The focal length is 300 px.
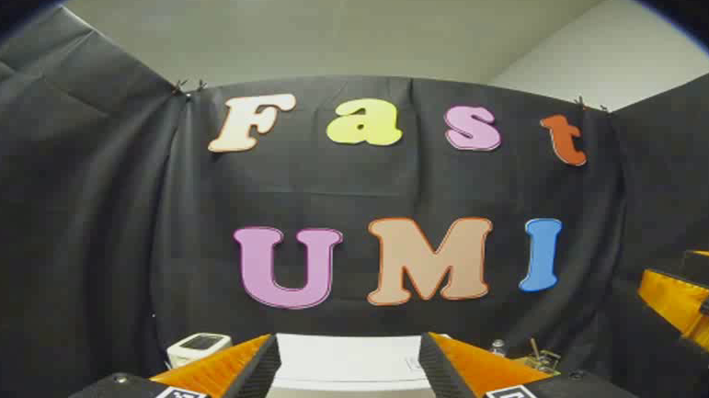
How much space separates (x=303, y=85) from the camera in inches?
34.97

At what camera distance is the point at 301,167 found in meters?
0.836

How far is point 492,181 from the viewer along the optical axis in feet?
2.805

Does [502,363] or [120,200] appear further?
[120,200]

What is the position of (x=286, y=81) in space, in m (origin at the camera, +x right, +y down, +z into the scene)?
(-0.222, -0.452, 0.892)

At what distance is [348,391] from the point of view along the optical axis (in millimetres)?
334

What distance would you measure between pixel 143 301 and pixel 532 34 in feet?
9.048

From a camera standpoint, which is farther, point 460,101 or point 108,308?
point 460,101

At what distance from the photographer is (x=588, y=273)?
661 millimetres

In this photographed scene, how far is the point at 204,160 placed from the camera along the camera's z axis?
32.68 inches

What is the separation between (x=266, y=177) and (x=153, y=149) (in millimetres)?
422

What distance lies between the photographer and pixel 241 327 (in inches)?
29.65

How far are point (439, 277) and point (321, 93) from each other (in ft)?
2.405

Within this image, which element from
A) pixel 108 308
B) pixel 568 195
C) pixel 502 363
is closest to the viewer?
pixel 502 363

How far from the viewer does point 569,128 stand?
2.824ft

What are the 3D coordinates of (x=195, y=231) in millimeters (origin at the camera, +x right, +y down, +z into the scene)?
(-485, 101, 794)

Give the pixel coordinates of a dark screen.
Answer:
(199,344)

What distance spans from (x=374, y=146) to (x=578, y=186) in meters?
0.708
